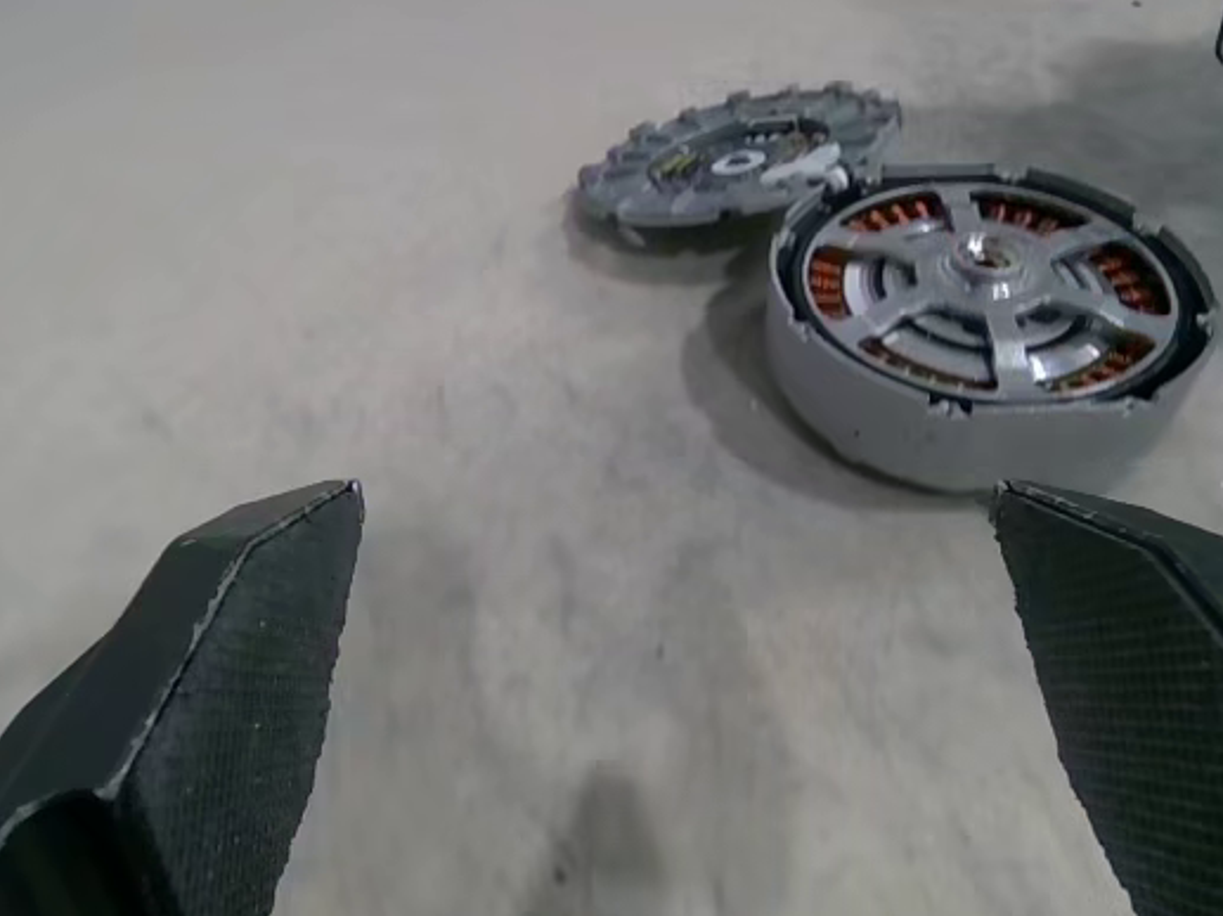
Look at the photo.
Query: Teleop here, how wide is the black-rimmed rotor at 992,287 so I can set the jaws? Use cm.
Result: It's about 9.2 cm across.
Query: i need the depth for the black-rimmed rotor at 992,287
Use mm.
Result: The camera is 207 mm from the black-rimmed rotor at 992,287.
